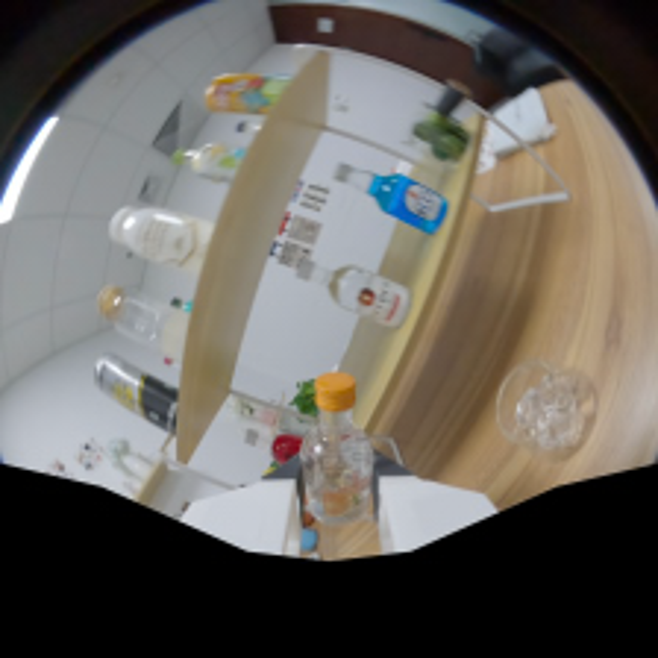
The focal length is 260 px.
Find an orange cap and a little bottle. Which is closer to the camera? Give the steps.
Orange cap: pixel (339, 395), depth ~ 9.3 cm
Little bottle: pixel (374, 298), depth ~ 20.3 cm
Compare the depths: 9.3 < 20.3
Closer: orange cap
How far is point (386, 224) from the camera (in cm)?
191.5
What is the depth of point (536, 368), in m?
0.15
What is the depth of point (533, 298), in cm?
23.3
